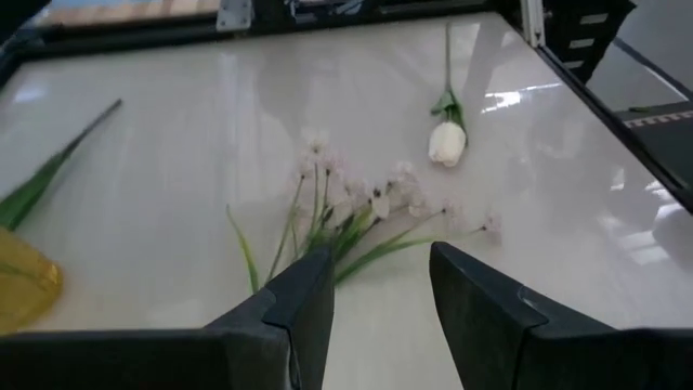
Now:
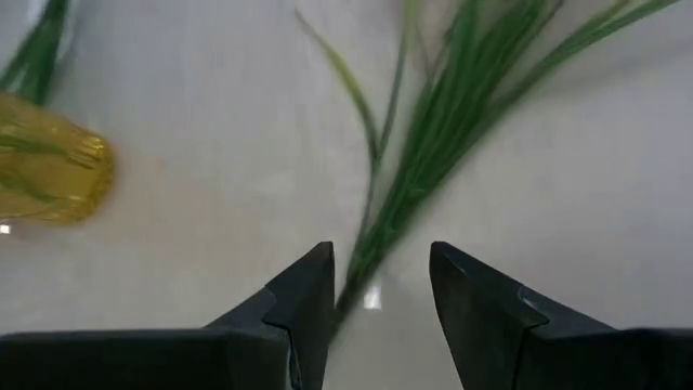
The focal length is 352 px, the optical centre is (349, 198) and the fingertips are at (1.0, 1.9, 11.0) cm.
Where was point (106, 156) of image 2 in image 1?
[59, 278]
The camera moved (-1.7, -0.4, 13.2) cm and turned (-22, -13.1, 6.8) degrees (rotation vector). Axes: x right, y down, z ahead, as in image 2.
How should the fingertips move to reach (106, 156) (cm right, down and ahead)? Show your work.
Match in image 1: (59, 278)
Lens distortion: small
Corrected for the turn = (59, 278) rotated by (22, 13.1, -6.8) degrees = (182, 164)
Shift in x = 182 − 106 = 76 px
Pixels from centre = 182 − 349 = -167 px
Depth = (focal length × move right − pixels from centre × move ahead) ÷ shift = (352 × (-1.7) − (-167) × 13.2) ÷ 76 = (-598.4 − (-2204.4)) ÷ 76 = 1606 ÷ 76 = 21.1 cm
Right of the camera ≈ -14.8 cm
Down from the camera ≈ -2.5 cm
From the fingertips = (right, down, depth) − fingertips = (-14.8, -2.5, 21.1) − (1.0, 1.9, 11.0) = (-15.8, -4.4, 10.1) cm
Would closing now pinch that exact spot? no
